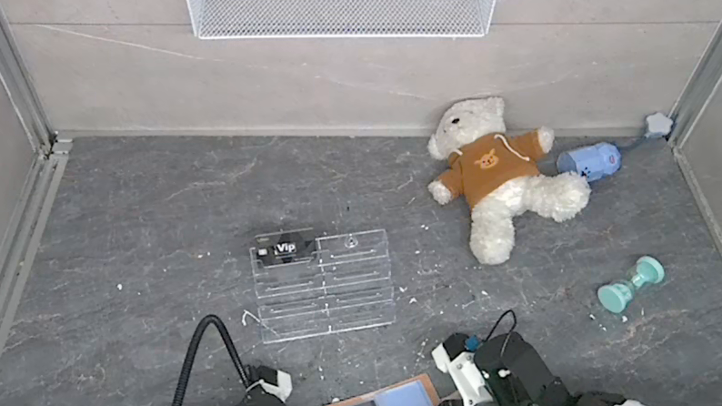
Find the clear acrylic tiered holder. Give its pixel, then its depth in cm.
(323, 282), 96.9 cm
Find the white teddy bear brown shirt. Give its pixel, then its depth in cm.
(496, 173), 106.5 cm
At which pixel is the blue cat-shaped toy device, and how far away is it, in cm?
(596, 163), 113.8 cm
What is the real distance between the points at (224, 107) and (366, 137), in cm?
27.0
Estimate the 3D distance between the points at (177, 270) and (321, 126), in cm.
39.5
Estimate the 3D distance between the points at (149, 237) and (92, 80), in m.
0.316
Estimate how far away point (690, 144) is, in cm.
125.9
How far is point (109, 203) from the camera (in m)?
1.136
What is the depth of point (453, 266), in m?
1.049
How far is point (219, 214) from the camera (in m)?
1.116
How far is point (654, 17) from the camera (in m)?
1.084
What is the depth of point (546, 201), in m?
1.002
